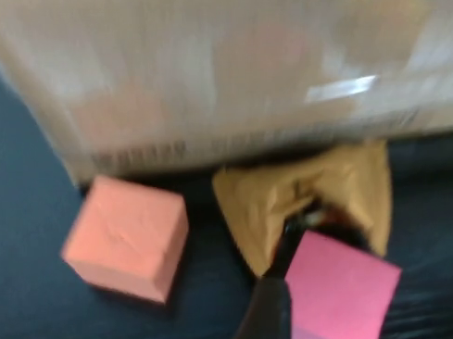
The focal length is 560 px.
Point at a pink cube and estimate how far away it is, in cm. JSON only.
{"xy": [127, 237], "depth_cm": 20.2}
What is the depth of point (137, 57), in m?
0.17
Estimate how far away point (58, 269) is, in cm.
23.2
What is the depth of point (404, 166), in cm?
26.3
